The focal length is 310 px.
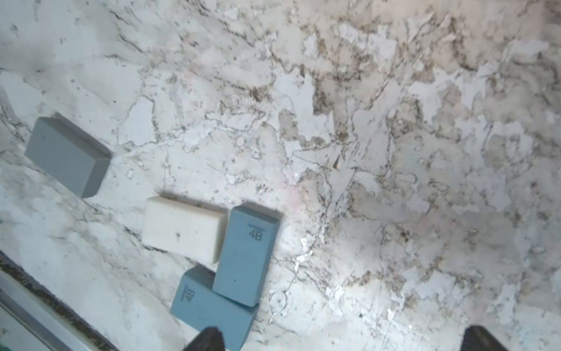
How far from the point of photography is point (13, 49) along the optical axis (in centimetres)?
21.8

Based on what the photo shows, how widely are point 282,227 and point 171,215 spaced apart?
0.060 metres

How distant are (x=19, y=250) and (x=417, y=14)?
27.4 cm

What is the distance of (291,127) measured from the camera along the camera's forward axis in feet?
0.531

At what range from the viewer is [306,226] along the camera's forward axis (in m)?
0.164

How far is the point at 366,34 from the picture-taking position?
0.474 ft

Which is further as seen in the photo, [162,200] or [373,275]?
[162,200]

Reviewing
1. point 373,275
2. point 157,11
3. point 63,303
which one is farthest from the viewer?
point 63,303

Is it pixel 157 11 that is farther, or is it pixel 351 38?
pixel 157 11

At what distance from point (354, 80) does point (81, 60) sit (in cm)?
16.0

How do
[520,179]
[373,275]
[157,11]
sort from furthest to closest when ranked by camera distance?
[157,11]
[373,275]
[520,179]

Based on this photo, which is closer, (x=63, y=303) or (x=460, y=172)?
(x=460, y=172)

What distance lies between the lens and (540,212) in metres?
0.124

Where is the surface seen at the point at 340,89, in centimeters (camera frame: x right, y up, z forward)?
(3.1, 4.0, 15.1)

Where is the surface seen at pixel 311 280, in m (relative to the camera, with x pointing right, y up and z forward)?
(0.018, -0.052, 0.166)

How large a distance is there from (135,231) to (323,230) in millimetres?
114

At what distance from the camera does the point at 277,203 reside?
169 mm

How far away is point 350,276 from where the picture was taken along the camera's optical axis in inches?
6.22

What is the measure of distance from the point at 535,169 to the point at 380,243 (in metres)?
0.079

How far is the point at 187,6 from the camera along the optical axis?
0.175 meters

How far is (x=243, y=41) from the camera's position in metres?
0.166

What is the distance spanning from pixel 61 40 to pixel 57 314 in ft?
0.517

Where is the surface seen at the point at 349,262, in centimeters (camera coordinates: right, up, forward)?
(3.7, -4.2, 15.8)
